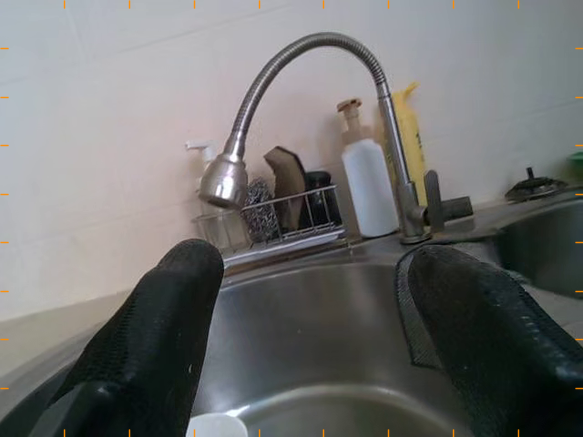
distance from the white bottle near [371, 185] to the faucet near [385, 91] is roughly 12.3cm
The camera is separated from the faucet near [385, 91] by 44.1cm.
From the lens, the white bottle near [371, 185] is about 50.0cm away.
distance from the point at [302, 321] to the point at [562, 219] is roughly 33.1cm
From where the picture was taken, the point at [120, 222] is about 56.4cm away.
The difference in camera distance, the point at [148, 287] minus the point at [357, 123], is -44.8cm.
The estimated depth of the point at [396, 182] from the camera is 46.8cm.
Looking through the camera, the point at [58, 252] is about 56.8cm away.
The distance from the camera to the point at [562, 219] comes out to 43.8cm.
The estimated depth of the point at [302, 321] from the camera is 44.5cm.
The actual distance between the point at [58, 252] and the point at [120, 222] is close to 10.8cm.
